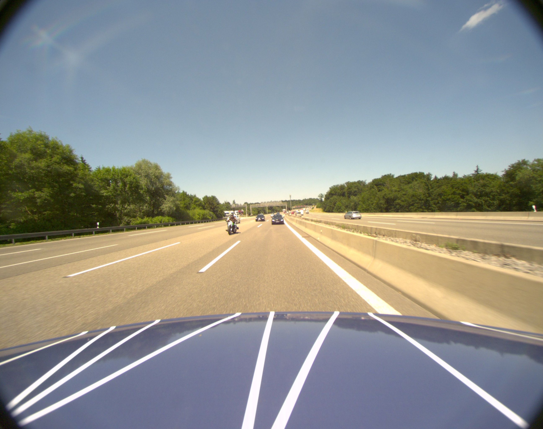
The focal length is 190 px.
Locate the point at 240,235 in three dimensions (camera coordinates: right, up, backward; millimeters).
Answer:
(-2577, -1479, -15143)

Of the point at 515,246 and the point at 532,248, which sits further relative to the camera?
the point at 515,246

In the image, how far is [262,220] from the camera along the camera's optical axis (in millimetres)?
39675

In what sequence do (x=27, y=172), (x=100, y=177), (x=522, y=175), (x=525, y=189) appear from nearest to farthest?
1. (x=27, y=172)
2. (x=100, y=177)
3. (x=522, y=175)
4. (x=525, y=189)

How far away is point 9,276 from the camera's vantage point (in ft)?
19.4

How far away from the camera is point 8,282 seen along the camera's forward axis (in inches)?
208

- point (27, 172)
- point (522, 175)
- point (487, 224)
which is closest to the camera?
point (487, 224)

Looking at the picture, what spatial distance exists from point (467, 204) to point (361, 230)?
9915cm

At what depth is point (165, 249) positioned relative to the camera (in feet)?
31.6

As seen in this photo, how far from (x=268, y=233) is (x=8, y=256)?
47.2 feet

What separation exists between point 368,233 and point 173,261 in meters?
8.12

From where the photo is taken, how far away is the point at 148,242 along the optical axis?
1262 centimetres

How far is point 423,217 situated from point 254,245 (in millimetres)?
30250

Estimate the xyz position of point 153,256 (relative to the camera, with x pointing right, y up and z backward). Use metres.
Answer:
(-5.08, -1.70, -8.10)

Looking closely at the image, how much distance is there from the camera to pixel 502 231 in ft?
38.4

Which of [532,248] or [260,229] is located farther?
[260,229]

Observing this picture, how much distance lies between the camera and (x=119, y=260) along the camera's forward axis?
757 centimetres

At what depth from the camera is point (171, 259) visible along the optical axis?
7460 millimetres

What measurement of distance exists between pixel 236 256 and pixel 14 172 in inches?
1007

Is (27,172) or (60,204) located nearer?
(27,172)

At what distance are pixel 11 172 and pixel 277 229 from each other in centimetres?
2534

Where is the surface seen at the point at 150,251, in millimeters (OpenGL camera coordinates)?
(-6020, -1697, -9425)

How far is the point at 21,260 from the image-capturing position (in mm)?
8466
